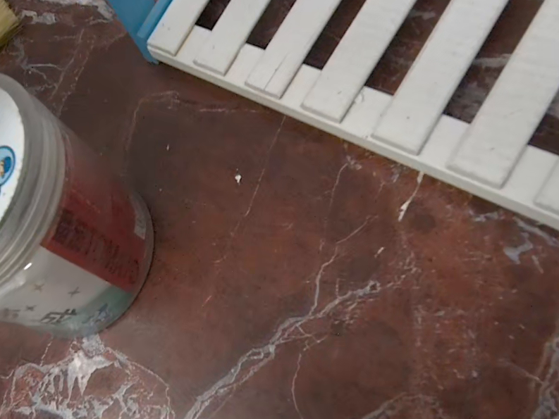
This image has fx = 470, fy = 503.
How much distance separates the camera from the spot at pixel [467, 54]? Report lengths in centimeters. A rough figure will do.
The estimated depth of the spot at pixel [467, 54] from the camera is 20 cm.
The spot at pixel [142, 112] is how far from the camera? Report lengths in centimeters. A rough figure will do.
The distance from the camera to the spot at pixel [142, 112] is 26 cm.
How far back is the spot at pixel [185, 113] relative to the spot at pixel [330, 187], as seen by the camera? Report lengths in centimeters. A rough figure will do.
From the camera, the spot at pixel [185, 113] is more distant than the spot at pixel [330, 187] by 3 cm.
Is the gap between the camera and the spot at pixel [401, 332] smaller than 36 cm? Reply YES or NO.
YES
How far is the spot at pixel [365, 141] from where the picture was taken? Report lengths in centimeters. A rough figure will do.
The spot at pixel [365, 141] has a depth from the camera of 21 cm.
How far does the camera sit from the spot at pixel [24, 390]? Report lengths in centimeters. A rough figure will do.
From the look of it, the spot at pixel [24, 390] is 21 cm from the camera.
